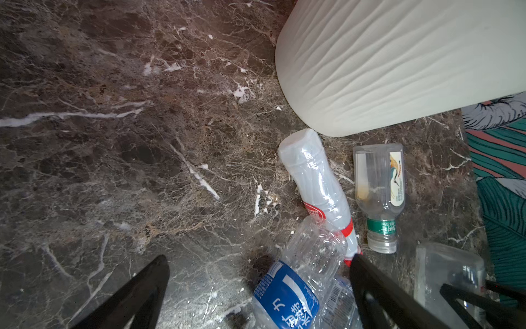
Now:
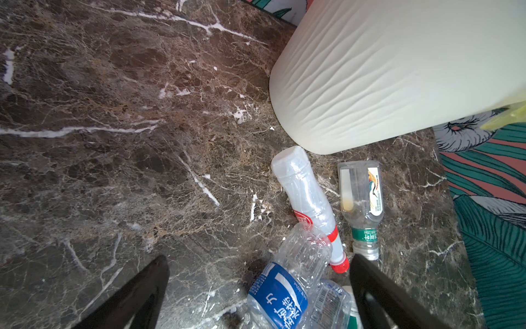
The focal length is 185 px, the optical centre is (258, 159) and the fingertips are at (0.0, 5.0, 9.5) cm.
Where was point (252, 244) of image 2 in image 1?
[257, 240]
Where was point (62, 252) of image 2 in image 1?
[41, 258]
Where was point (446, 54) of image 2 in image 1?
out of view
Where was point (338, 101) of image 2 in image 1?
[360, 73]
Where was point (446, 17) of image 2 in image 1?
out of view
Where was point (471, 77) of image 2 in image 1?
out of view
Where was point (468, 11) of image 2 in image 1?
out of view
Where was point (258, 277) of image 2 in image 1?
[264, 277]
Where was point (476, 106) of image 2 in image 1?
out of view
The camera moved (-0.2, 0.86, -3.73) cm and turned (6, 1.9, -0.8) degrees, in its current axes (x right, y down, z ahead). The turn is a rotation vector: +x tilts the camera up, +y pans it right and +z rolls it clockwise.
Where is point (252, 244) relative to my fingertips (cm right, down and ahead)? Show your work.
In image 1: (257, 240)
Lens distortion: small
Without the rotation = (257, 240) rotated by (-6, -1.9, 0.8) degrees = (249, 264)
Parallax in y = 264 - 244 = 20 px
Pixels from centre = 264 - 159 = 105 px
Depth = (focal length * move down - pixels from centre * move ahead) / parallax = (185 * 0.86 - 105 * (-3.73)) / 20 = (159.1 - (-391.65)) / 20 = 550.75 / 20 = 27.5 cm
Right of the camera ≈ -0.9 cm
Down from the camera ≈ 11.9 cm
Offset = (right, down, depth) - fingertips = (-0.9, 11.9, 27.5) - (0.0, 5.0, 9.5) = (-0.9, 6.9, 18.0) cm
Between the fingers? no
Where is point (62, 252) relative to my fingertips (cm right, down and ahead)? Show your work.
In image 1: (41, 258)
Lens distortion: small
Without the rotation = (41, 258) rotated by (-6, -1.9, 0.8) degrees = (9, 286)
Parallax in x = 9 - 62 = -53 px
Pixels from centre = 9 - 258 = -249 px
Depth = (focal length * move right - pixels from centre * move ahead) / parallax = (185 * (-0.2) - (-249) * (-3.73)) / (-53) = (-37 - 928.77) / (-53) = -965.77 / (-53) = 18.2 cm
Right of the camera ≈ -19.3 cm
Down from the camera ≈ 8.6 cm
Offset = (right, down, depth) - fingertips = (-19.3, 8.6, 18.2) - (0.0, 5.0, 9.5) = (-19.3, 3.6, 8.7) cm
Between the fingers? no
